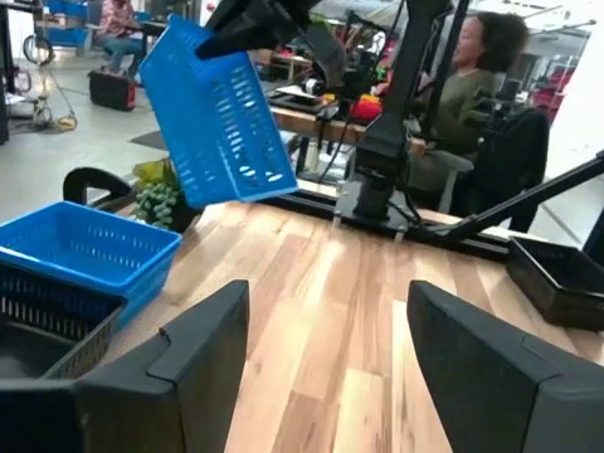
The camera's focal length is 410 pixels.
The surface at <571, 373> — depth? roughly 6.0cm
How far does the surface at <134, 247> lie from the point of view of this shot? roughly 45.1cm
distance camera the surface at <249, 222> roughly 65.4cm
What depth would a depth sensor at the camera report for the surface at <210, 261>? roughly 52.4cm
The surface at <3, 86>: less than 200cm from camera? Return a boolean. false
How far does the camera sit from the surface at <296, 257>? roughly 57.5cm
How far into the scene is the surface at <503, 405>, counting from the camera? roughly 6.6cm
